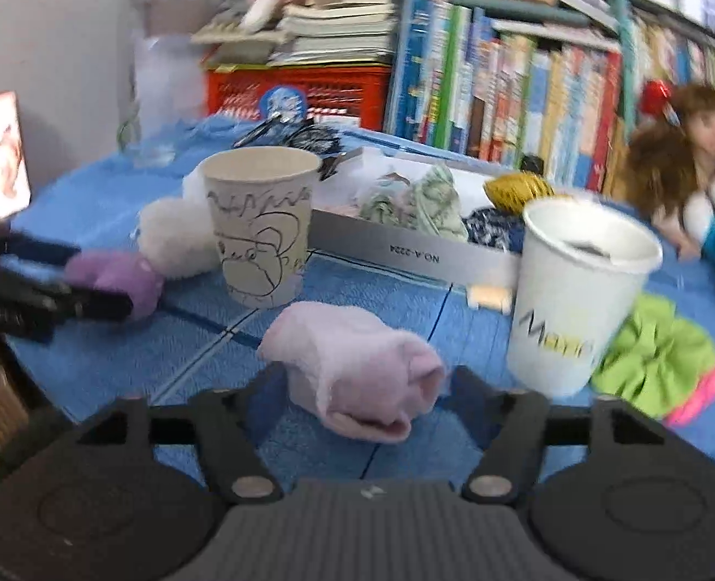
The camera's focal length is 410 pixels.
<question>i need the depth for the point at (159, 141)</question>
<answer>0.621 m</answer>
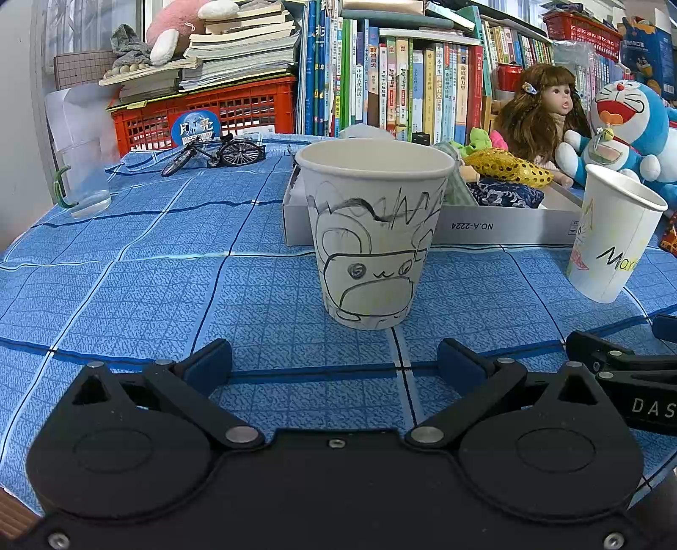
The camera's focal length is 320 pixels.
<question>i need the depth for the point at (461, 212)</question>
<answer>0.226 m</answer>
